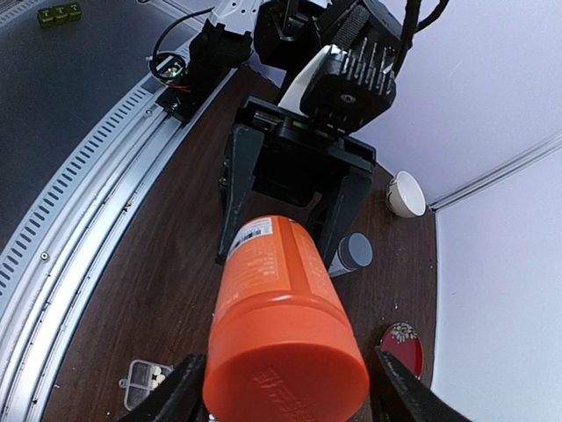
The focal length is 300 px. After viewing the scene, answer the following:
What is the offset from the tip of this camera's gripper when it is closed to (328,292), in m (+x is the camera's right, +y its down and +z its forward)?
(0.013, -0.026, 0.006)

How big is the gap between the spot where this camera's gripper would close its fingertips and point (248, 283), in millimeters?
33

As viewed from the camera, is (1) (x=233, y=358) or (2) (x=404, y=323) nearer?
(1) (x=233, y=358)

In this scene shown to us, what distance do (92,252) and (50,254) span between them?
5.7 centimetres

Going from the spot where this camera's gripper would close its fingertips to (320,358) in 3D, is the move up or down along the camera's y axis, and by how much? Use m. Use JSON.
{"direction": "up", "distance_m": 0.017}

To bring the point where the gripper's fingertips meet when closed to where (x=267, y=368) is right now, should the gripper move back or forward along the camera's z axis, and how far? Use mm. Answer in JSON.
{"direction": "back", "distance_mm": 23}

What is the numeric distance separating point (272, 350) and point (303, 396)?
2.0 cm

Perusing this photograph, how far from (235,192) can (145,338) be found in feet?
0.885

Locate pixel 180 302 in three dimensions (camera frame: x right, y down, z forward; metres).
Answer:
(-0.137, 0.123, 0.360)

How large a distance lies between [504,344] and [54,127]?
93.9 cm

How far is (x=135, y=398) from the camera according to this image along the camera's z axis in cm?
27.1

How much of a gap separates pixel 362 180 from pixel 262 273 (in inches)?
4.33

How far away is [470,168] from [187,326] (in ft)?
2.735

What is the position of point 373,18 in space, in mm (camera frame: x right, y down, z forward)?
(63, -135, 175)

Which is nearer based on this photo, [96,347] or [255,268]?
[255,268]

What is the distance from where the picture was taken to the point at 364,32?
0.183 meters

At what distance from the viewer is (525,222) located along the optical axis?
0.593m

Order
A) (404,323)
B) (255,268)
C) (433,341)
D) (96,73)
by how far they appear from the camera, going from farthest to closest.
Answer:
(433,341), (404,323), (96,73), (255,268)

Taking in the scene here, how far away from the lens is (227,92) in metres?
0.556

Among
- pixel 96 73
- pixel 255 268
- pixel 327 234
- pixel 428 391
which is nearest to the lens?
pixel 428 391

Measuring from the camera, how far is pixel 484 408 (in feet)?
1.439

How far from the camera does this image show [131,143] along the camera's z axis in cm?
40.0

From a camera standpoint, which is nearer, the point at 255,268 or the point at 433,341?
the point at 255,268

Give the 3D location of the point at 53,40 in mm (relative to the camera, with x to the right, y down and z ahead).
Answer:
(-421, -304, 365)

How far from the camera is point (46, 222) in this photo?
0.957 feet

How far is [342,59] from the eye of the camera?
11.2 centimetres

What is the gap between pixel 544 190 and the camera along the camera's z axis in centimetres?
57.4
